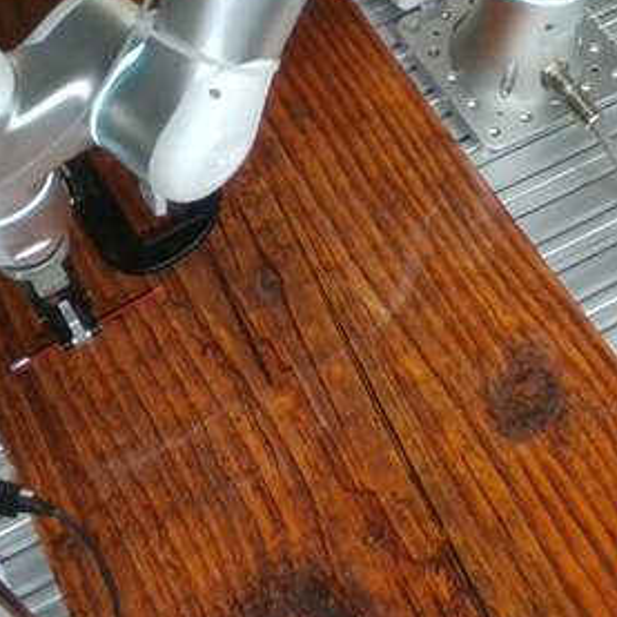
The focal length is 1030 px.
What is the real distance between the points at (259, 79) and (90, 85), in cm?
11.7
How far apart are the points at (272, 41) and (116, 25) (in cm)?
12.0
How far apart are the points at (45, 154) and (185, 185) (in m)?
0.129
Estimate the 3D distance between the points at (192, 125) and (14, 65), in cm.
12.6
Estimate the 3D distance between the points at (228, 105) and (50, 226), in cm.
20.9
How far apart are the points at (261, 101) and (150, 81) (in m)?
0.080
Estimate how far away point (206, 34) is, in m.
0.671
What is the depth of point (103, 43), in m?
0.715
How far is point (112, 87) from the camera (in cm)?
71.2
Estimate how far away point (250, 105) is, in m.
0.711
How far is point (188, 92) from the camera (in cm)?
68.5
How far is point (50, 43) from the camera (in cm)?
70.8
